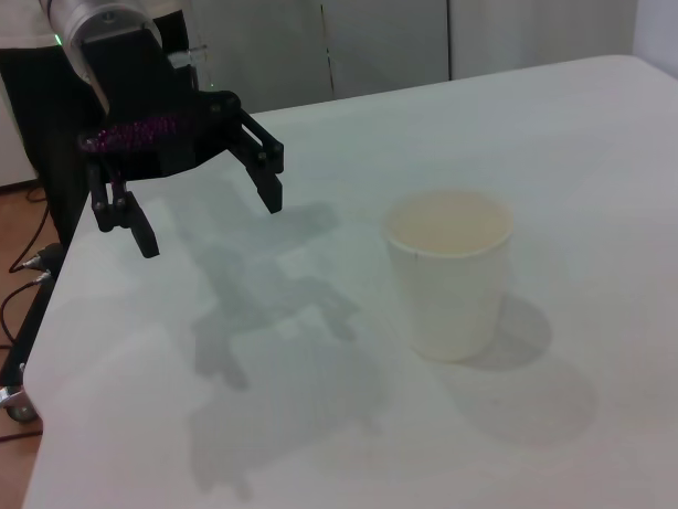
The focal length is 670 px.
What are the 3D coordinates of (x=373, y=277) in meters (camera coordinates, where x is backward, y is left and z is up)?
(-0.475, -0.025, -0.017)

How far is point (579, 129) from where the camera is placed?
63.9 cm

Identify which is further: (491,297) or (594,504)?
(491,297)

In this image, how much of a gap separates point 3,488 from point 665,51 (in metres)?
1.117

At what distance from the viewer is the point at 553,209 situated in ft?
1.728

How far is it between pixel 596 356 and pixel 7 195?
2.112m

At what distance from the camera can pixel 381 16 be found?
1.274 m

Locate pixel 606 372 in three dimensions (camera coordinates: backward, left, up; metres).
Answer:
(-0.380, -0.152, -0.067)

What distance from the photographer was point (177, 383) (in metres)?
0.405

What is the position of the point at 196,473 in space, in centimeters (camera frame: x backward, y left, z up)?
(-34.9, 7.4, -11.3)

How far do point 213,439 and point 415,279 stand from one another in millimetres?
141

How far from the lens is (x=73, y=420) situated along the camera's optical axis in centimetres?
38.9

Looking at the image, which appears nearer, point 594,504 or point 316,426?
point 594,504

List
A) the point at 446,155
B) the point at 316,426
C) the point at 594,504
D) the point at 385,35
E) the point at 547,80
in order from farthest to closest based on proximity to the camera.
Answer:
1. the point at 385,35
2. the point at 547,80
3. the point at 446,155
4. the point at 316,426
5. the point at 594,504

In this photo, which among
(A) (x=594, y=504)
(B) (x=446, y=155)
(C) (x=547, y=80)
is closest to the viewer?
(A) (x=594, y=504)

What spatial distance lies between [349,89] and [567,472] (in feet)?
3.676

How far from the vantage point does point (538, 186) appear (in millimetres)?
558

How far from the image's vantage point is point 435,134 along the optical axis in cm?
66.2

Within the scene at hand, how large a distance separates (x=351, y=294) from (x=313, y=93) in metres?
0.963

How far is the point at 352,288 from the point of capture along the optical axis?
0.466 m

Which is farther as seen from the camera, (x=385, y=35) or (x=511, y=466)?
(x=385, y=35)

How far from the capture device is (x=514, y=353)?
1.309 ft

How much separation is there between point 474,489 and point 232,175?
395 mm
